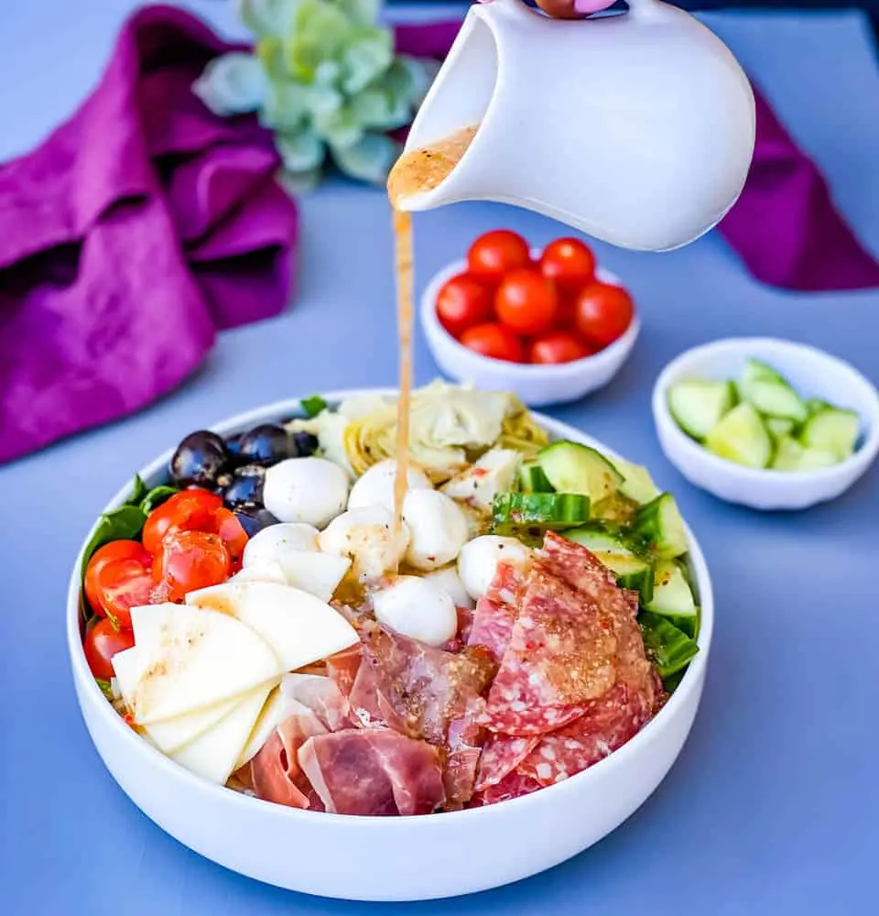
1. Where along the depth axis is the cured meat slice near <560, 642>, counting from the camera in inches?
26.0
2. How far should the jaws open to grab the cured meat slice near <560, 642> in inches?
1.7
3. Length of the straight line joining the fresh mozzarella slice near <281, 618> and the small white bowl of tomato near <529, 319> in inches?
11.4
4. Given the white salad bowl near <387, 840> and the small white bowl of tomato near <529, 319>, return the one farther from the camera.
small white bowl of tomato
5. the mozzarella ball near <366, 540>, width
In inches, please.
1.2
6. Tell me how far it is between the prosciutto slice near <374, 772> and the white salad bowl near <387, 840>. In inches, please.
1.2
